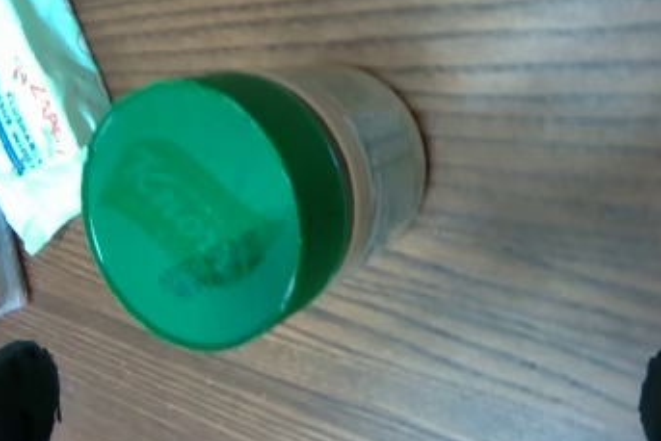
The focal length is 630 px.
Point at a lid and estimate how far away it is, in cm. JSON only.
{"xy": [214, 201], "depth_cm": 14.0}
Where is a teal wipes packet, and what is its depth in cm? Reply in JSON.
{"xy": [8, 37], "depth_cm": 24.6}
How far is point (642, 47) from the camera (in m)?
0.17
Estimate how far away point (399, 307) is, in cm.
21.7
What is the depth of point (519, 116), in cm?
19.0
